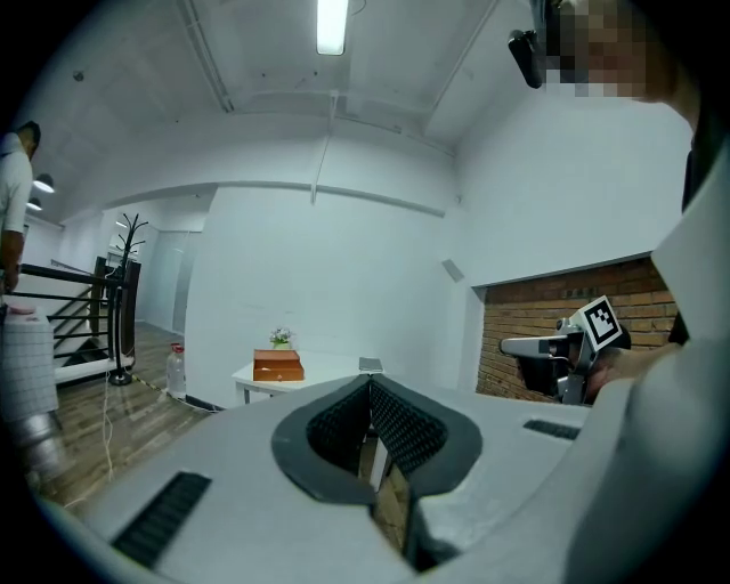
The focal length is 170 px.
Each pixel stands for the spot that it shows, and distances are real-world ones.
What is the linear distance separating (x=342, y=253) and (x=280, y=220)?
2.082 feet

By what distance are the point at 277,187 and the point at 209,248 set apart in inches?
33.41

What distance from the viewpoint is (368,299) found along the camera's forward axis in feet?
4.584

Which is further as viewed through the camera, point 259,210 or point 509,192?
point 259,210

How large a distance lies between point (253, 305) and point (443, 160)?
2457 millimetres

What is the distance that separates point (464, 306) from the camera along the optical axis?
135.4cm

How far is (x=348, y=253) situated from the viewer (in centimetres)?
140.8

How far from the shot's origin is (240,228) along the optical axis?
1294 mm

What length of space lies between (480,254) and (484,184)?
67.3 centimetres

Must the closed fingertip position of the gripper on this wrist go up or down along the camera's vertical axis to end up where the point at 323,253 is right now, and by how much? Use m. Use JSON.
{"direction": "up", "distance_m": 0.354}

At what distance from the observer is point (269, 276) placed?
1.301 meters

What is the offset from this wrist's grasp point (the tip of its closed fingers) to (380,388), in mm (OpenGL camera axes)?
(1, -7, 13)

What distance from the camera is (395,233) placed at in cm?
148.6

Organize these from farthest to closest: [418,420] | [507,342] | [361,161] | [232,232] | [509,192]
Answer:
[361,161] → [232,232] → [509,192] → [507,342] → [418,420]

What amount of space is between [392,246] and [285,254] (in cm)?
91.3

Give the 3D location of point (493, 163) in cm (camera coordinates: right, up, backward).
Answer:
(112.4, 111.7, -110.3)

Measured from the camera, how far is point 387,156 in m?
1.504

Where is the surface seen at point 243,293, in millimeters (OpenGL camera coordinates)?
(-1011, -29, -1256)

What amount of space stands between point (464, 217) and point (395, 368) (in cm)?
158.7

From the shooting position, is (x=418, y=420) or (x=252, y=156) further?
(x=252, y=156)

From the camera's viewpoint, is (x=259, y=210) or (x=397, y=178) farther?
(x=397, y=178)

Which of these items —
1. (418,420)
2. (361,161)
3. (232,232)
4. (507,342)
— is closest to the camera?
(418,420)

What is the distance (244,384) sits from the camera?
2.093ft

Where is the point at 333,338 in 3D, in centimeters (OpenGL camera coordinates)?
(-25.4, -38.3, -133.0)

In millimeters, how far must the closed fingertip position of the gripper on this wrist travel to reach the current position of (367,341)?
1306

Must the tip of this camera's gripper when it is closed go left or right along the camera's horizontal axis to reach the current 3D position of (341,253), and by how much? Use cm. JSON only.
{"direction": "left", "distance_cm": 20.6}

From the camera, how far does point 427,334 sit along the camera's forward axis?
144.2 cm
